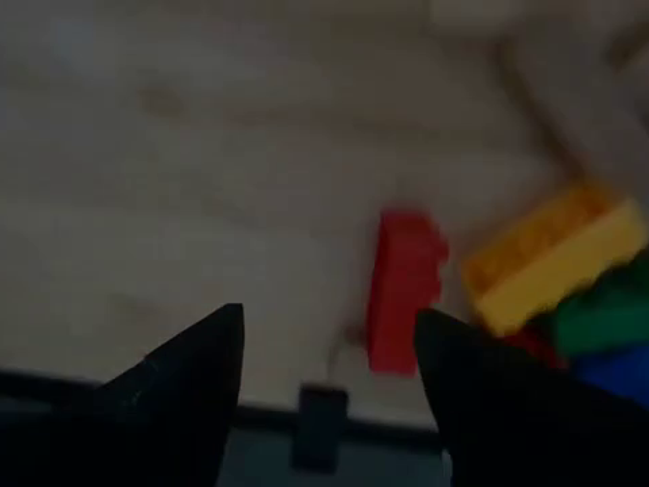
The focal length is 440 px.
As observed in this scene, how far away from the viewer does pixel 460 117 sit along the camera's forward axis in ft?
0.581

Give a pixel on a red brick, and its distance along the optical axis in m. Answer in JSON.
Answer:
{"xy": [404, 305], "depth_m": 0.176}

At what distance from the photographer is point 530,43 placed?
164mm

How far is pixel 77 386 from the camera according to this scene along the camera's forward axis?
0.768 ft

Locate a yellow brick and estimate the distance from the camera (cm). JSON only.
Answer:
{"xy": [552, 257], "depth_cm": 16.7}

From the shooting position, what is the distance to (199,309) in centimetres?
21.3

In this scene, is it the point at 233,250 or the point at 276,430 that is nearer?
the point at 233,250

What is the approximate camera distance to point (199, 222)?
19.6 centimetres

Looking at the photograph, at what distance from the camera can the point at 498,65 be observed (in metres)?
0.170

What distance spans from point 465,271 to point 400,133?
63 millimetres

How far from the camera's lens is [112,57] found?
6.62 inches

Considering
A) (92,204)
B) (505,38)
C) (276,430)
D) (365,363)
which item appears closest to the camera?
(505,38)

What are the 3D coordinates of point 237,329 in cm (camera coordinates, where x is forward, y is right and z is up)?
(9.3, -1.9, -1.8)

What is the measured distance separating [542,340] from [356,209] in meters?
0.094

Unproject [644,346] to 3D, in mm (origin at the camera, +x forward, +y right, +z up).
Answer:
(186, 129, -42)

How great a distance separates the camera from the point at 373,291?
0.194 metres

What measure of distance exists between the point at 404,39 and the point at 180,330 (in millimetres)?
167

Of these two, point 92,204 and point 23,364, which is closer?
point 92,204

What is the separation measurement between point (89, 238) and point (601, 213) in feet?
0.699
